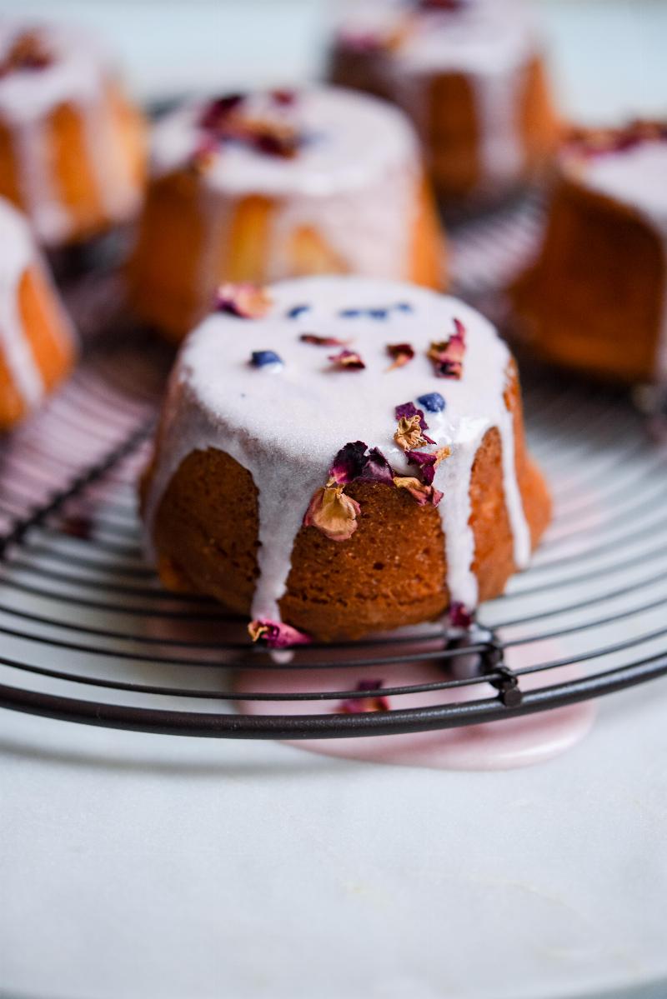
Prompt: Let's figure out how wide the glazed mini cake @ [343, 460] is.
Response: 6.8 cm

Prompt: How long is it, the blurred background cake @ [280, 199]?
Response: 6.7 cm

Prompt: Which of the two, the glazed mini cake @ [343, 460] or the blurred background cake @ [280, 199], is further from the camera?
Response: The blurred background cake

